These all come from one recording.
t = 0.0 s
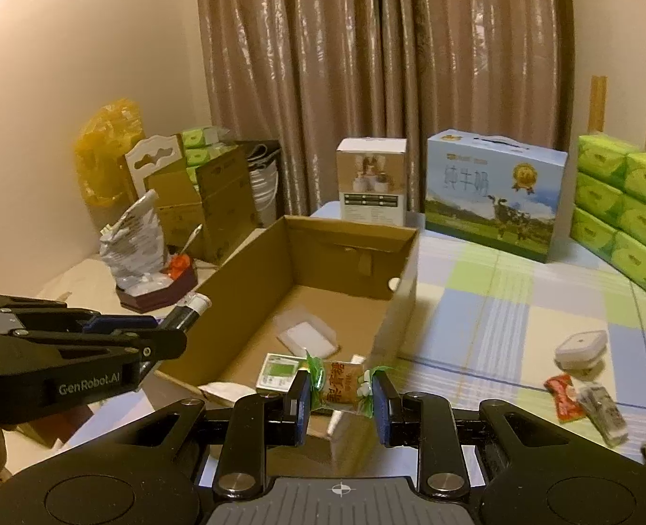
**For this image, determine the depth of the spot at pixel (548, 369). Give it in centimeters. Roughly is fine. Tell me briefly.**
I'd say 39 cm.

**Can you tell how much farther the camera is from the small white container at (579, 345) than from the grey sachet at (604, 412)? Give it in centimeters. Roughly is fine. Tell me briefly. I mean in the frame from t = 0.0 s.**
Just about 7 cm.

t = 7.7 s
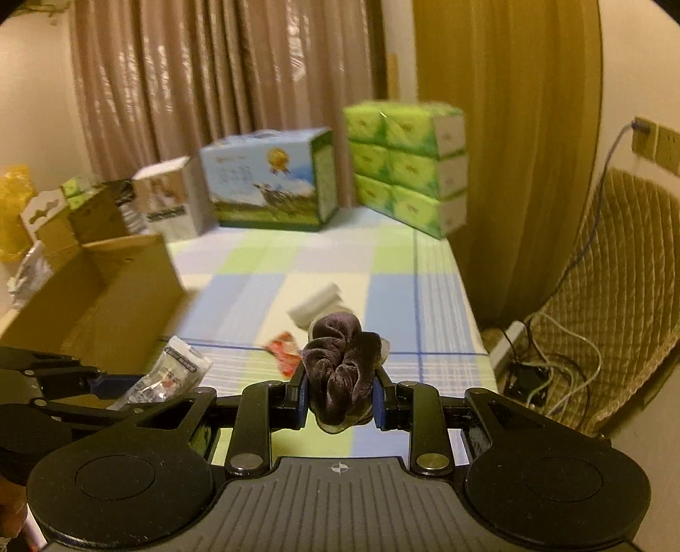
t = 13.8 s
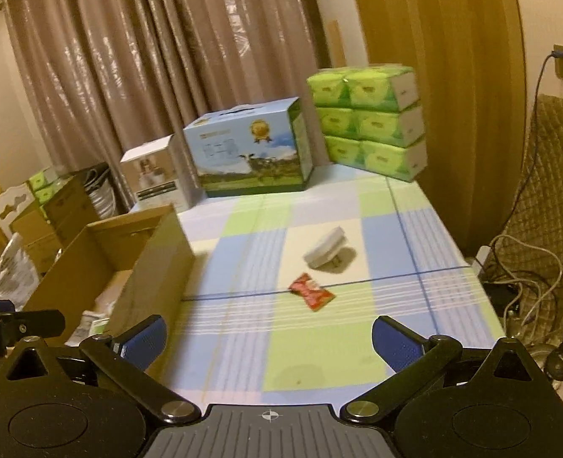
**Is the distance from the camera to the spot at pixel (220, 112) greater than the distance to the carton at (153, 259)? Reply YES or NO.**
YES.

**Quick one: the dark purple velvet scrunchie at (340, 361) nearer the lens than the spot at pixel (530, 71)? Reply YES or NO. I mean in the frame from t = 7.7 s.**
YES.

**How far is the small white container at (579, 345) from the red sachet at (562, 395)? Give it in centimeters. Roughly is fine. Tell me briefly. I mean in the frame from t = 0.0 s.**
Somewhere around 7 cm.

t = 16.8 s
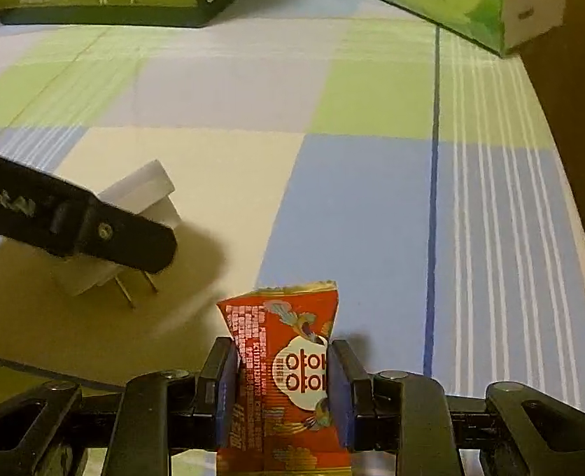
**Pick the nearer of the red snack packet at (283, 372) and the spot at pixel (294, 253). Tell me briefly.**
That would be the red snack packet at (283, 372).

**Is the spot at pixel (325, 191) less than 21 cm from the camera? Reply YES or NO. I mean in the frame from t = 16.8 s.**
NO.

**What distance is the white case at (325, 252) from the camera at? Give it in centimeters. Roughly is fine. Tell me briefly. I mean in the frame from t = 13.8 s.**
Approximately 48 cm.

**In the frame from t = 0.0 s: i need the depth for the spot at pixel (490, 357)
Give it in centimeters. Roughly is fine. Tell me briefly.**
43 cm, roughly.

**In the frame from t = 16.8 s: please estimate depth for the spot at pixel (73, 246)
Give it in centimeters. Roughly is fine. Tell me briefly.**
Approximately 14 cm.

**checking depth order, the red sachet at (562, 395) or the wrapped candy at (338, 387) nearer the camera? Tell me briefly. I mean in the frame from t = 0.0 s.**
It's the wrapped candy.

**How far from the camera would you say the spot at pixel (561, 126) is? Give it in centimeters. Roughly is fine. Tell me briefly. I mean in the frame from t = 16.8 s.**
Somewhere near 57 cm.

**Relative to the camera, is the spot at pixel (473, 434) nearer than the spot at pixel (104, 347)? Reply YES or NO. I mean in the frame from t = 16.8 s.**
YES.

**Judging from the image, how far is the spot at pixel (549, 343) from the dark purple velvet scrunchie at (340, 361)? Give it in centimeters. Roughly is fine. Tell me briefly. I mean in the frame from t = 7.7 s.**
approx 87 cm

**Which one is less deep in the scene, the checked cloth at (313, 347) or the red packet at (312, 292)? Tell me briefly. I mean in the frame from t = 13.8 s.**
That's the checked cloth.

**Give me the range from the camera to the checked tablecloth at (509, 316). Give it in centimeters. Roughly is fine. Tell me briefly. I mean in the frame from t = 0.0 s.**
I'd say 49 cm.

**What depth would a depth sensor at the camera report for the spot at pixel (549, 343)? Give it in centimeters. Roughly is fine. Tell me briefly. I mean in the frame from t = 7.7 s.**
Approximately 75 cm.

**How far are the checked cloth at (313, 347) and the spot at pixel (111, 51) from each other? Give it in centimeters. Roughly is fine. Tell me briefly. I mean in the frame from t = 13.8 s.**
Around 178 cm.

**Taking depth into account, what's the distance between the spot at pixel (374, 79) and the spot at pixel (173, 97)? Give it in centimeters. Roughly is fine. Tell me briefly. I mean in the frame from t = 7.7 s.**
Somewhere around 104 cm.

